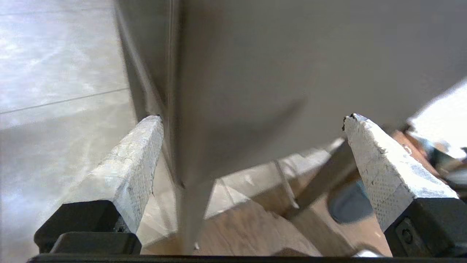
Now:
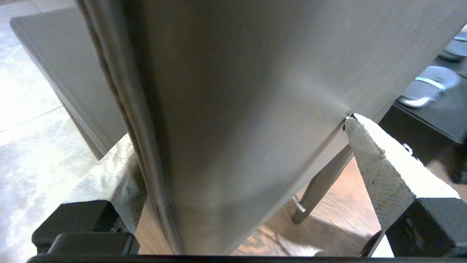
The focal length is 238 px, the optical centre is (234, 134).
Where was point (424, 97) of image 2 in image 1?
out of view
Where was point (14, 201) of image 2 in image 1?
[60, 174]
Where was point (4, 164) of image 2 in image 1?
[61, 130]
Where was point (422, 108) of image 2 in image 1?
out of view
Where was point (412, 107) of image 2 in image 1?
out of view
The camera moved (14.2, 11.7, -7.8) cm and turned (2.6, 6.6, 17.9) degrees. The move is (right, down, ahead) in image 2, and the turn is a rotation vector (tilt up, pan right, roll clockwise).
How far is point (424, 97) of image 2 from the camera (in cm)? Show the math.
Same point in image 1: out of view, so can't triangulate
Depth by eye ~ 77.5 cm
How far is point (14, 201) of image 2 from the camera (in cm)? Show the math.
Same point in image 1: (60, 174)
Lens distortion: small
With the camera's turn undone = (60, 174) rotated by (-2.6, -6.6, -17.9) degrees = (37, 251)
Parallax in y = 251 - 201 = 50 px
Pixels from centre = 251 - 134 = 117 px
Depth = (focal length * move down - pixels from centre * move ahead) / parallax = (238 * 11.7 - 117 * (-7.8)) / 50 = (2784.6 - (-912.6)) / 50 = 3697.2 / 50 = 73.9 cm
